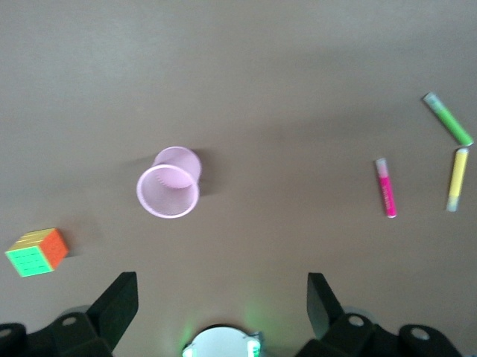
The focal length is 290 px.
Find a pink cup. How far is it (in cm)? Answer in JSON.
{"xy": [169, 195], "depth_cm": 50.9}
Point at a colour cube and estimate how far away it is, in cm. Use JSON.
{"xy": [37, 251], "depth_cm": 51.4}
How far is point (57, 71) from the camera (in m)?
0.449
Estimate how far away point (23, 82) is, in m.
0.452
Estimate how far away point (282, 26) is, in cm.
43.5
